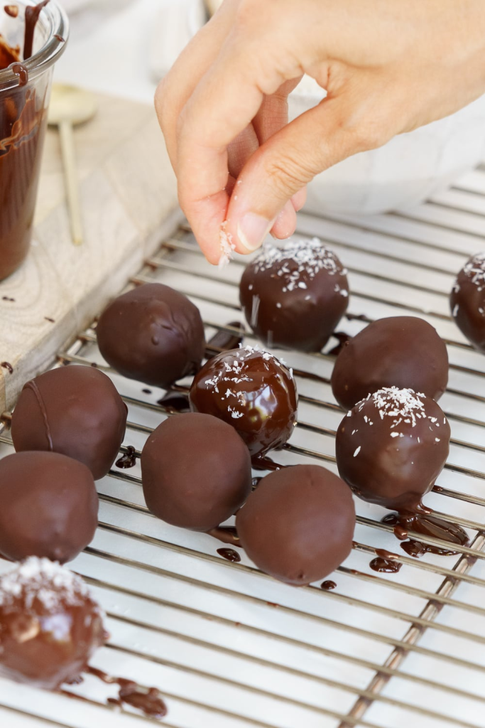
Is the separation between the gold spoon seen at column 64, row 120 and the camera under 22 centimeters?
No.

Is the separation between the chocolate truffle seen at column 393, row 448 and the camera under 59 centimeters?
Yes.

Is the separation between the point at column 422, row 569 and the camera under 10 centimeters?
No.

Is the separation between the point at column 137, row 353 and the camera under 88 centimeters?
Yes.

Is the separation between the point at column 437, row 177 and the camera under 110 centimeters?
Yes.

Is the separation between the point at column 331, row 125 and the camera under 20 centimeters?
No.

